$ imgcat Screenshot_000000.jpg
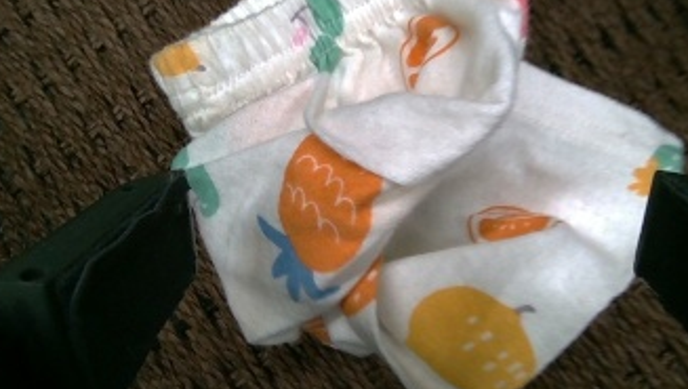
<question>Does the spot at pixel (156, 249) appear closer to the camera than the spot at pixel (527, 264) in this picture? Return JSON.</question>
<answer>{"value": true}</answer>
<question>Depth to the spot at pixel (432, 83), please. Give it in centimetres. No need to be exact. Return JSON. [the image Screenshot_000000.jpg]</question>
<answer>{"value_cm": 11}</answer>
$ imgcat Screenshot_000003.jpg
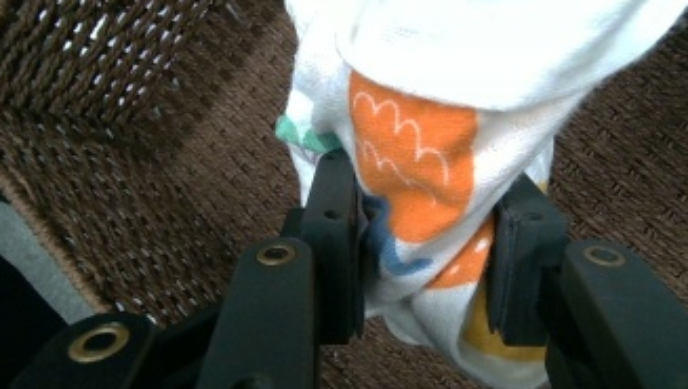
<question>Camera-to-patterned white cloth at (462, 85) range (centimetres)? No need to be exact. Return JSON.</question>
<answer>{"value_cm": 7}</answer>
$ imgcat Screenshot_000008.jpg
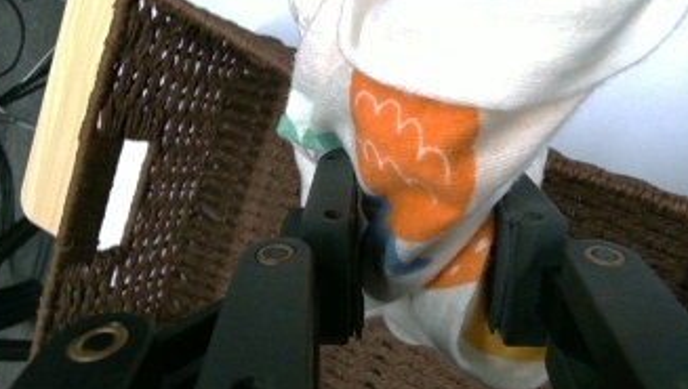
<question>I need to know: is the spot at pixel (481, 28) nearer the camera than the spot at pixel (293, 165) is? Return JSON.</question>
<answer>{"value": true}</answer>
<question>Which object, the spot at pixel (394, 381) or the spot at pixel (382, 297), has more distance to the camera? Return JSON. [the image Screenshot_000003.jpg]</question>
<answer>{"value": "spot at pixel (394, 381)"}</answer>
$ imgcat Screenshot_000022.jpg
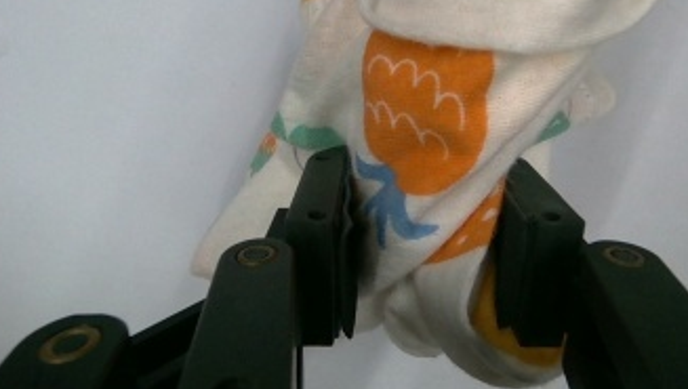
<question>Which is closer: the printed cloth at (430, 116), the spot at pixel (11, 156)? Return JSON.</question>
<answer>{"value": "printed cloth at (430, 116)"}</answer>
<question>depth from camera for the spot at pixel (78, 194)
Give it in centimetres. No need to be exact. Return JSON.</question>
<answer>{"value_cm": 18}</answer>
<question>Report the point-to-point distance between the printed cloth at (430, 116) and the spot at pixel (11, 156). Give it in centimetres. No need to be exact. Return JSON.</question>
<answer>{"value_cm": 17}</answer>
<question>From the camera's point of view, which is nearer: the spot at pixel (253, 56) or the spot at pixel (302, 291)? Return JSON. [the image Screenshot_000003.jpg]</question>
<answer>{"value": "spot at pixel (302, 291)"}</answer>
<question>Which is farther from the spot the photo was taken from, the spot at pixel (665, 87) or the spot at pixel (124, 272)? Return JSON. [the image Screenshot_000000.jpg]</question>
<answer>{"value": "spot at pixel (665, 87)"}</answer>
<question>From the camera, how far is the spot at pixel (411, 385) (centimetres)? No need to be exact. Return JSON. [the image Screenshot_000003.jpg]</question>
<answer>{"value_cm": 27}</answer>
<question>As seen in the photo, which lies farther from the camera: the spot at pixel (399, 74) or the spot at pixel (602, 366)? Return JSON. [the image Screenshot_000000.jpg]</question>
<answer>{"value": "spot at pixel (602, 366)"}</answer>
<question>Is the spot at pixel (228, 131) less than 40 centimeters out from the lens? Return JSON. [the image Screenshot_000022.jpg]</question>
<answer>{"value": true}</answer>
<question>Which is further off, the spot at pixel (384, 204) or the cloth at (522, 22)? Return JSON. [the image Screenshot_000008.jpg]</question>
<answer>{"value": "spot at pixel (384, 204)"}</answer>
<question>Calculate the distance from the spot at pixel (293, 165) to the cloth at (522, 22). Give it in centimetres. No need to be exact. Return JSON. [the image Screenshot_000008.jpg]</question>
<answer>{"value_cm": 29}</answer>
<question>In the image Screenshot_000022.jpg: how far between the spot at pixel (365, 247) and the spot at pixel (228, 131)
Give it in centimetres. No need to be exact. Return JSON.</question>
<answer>{"value_cm": 9}</answer>
